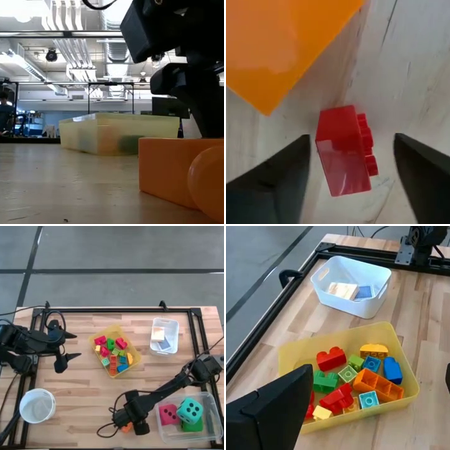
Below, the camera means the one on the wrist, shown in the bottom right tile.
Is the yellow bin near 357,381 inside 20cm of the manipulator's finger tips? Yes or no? no
